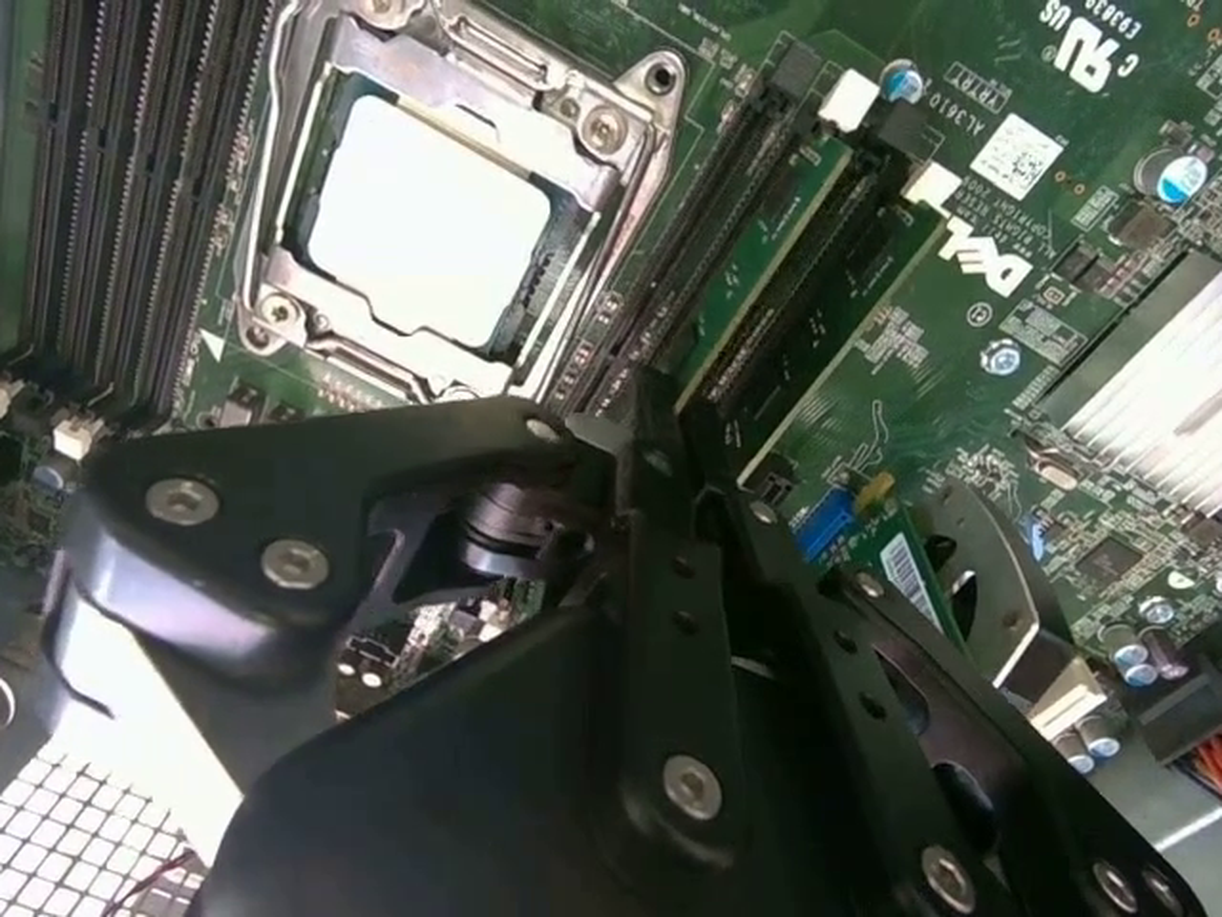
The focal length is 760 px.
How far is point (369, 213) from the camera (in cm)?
15.5
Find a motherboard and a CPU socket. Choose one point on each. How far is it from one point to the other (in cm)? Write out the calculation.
Motherboard: pixel (909, 234), depth ~ 13.0 cm
CPU socket: pixel (468, 186), depth ~ 15.0 cm
Difference in the image plane ~ 8.1 cm
Depth difference = 15.0 - 13.0 = 2.0 cm
Straight-line distance = sqrt(difference in the image plane**2 + depth difference**2) = sqrt(8.1**2 + 2.0**2) = 8.3 cm
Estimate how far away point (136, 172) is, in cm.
16.0
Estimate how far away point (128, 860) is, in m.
0.35
